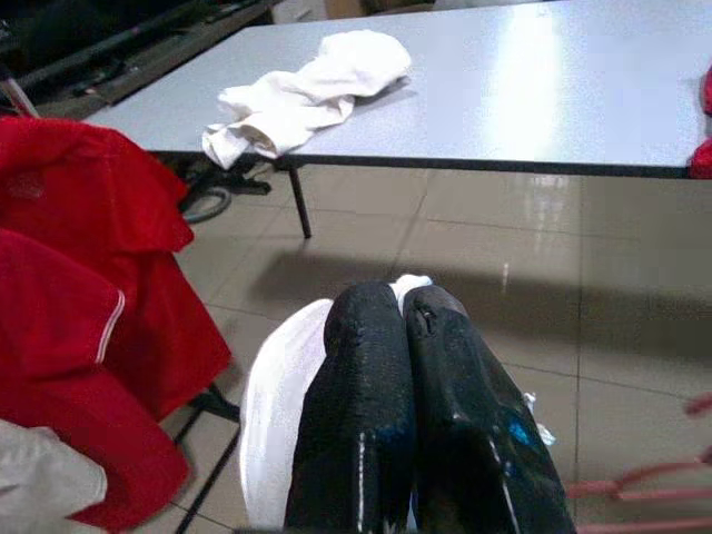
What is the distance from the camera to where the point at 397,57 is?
0.698 m

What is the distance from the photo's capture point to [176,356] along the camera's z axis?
2.729 feet

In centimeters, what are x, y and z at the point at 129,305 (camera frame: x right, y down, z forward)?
(-37.2, 6.1, 71.7)

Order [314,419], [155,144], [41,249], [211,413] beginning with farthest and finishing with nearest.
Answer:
[211,413], [155,144], [41,249], [314,419]

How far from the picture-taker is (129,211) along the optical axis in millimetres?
659

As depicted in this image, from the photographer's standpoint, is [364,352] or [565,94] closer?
[364,352]

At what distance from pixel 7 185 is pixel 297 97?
399 millimetres

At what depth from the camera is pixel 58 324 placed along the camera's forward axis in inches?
22.07

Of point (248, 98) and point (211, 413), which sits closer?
point (248, 98)

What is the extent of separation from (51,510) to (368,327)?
2.456 ft

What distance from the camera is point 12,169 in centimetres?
56.4

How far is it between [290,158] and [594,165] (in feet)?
1.215

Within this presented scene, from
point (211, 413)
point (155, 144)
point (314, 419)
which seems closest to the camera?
point (314, 419)

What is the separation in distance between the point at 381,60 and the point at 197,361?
25.03 inches

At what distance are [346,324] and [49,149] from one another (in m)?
0.665

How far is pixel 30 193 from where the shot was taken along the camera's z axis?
59.3cm

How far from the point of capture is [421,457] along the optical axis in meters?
0.061

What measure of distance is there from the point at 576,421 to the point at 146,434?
2.782 feet

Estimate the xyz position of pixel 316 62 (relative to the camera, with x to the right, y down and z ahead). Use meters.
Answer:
(-0.068, -0.307, 0.673)

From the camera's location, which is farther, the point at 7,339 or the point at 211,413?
the point at 211,413

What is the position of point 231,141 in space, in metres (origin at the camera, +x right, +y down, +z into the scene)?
(-0.182, -0.176, 0.630)

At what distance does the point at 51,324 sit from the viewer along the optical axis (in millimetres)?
556

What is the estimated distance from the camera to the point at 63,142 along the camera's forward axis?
1.912ft
